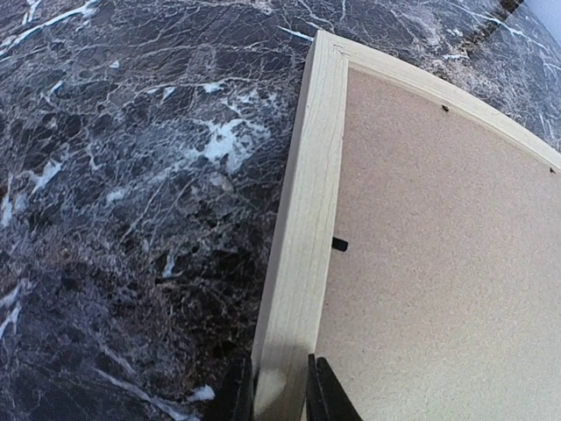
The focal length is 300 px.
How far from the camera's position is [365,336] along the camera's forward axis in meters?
0.12

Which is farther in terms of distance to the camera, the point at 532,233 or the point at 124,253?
the point at 532,233

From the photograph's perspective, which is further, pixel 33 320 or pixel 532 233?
pixel 532 233

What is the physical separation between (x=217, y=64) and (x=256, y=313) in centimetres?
12.9

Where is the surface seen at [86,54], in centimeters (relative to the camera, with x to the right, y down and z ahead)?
(-11.1, -9.3, 13.8)

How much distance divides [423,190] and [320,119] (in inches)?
2.63

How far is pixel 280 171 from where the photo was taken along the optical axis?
0.14m

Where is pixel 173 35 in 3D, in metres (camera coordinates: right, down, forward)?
(-0.059, -0.105, 0.152)

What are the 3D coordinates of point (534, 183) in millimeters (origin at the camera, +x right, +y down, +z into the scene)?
(195, -21, 164)

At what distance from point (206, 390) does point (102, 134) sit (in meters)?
0.13

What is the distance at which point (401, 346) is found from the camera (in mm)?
120

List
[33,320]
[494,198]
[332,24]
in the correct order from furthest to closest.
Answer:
[332,24]
[494,198]
[33,320]

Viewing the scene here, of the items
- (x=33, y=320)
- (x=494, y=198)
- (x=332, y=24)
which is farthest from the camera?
(x=332, y=24)

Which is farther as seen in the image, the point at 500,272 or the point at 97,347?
the point at 500,272

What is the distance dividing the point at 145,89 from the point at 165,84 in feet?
0.04

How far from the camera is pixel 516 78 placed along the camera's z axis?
226mm

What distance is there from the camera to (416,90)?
0.514ft

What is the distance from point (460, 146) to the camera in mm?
157

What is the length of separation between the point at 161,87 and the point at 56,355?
14.0 cm

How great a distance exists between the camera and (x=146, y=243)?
11.9cm

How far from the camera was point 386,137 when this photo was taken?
14.7 centimetres

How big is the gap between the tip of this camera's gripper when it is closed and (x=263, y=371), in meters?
0.01

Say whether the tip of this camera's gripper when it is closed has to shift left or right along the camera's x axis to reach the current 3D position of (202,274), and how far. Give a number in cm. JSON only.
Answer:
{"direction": "left", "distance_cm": 3.2}

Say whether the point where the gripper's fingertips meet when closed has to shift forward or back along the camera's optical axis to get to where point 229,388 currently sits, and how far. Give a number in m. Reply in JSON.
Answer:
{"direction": "back", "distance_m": 0.021}

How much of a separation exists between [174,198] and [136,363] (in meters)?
0.07

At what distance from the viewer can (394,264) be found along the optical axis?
13.0cm

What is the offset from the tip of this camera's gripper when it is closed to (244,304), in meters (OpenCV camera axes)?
(-0.014, -0.015, 0.028)
